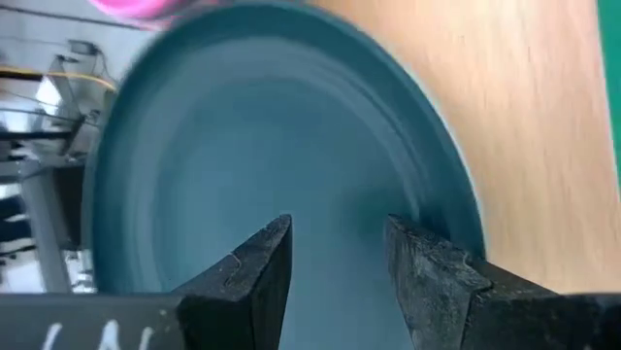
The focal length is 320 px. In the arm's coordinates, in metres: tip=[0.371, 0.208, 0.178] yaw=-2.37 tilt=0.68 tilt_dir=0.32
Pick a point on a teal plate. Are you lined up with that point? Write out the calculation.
Teal plate: pixel (272, 126)
Where the gripper would land, going straight down: (364, 224)
Gap right in the image ~ -0.044 m
Gap up in the image ~ 0.040 m
Image right, in the arm's axes = (cos(yaw), sin(yaw)) = (cos(-2.37), sin(-2.37)) = (-0.717, -0.697)
Image up, in the arm's axes = (-sin(yaw), cos(yaw)) = (0.697, -0.717)
Move = gap right * image right + gap up * image up = -0.044 * (-0.717, -0.697) + 0.040 * (0.697, -0.717) = (0.059, 0.002) m
Target = tip + move = (0.371, 0.208) + (0.059, 0.002) = (0.430, 0.210) m
Length of the move = sqrt(0.059**2 + 0.002**2) = 0.059 m
Lined up (within 0.02 m)? 0.059 >= 0.02, so no
